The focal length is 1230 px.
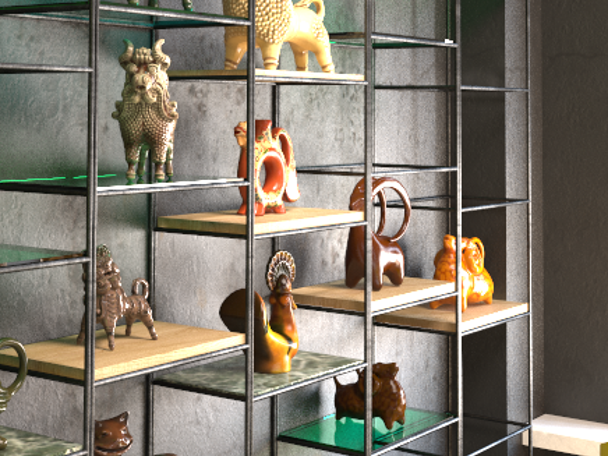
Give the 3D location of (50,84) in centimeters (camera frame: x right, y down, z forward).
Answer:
(-51, -29, 245)

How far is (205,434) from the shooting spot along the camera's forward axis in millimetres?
2986

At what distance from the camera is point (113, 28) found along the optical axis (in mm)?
2606

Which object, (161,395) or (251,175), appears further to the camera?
(161,395)

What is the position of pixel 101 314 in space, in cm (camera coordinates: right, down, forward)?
(-39, 17, 241)

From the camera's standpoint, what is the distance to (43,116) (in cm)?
245

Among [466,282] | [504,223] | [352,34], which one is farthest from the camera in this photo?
[504,223]

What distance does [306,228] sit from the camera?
111 inches

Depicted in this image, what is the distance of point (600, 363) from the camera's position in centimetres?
415

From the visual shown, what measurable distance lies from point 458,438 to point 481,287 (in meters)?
0.47

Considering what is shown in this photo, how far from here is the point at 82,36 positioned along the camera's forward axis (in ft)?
8.29

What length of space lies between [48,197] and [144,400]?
56 cm

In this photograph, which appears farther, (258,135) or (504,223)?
(504,223)

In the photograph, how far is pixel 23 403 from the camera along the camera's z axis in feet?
8.07

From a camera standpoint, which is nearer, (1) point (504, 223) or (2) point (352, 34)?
(2) point (352, 34)

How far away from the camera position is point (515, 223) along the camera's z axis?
4012 mm

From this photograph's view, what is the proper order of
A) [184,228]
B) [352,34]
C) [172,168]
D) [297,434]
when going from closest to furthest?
1. [172,168]
2. [184,228]
3. [352,34]
4. [297,434]

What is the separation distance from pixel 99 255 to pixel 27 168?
227 millimetres

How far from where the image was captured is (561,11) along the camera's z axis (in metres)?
4.10

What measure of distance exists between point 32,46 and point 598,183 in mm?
2254

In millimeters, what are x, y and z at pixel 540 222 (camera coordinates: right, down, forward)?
(767, -27, 4188)

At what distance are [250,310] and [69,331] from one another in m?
0.38

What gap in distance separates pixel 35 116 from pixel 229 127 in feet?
2.20
